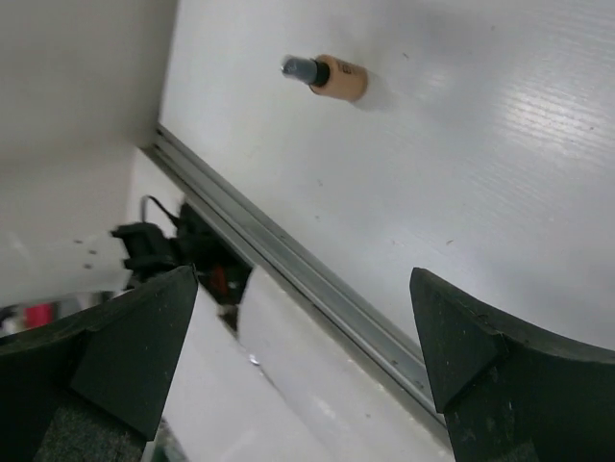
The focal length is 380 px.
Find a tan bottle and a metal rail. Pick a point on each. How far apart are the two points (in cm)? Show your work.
Tan bottle: at (330, 76), depth ≈ 34.6 cm
Metal rail: at (259, 241), depth ≈ 52.9 cm
Difference in the image plane ≈ 18.2 cm
Depth difference = 52.9 − 34.6 = 18.3 cm
Total distance = √(difference in the image plane² + depth difference²) = √(18.2² + 18.3²) = 25.8 cm
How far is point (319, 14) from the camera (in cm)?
41.2
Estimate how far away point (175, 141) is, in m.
0.654
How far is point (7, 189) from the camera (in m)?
0.623
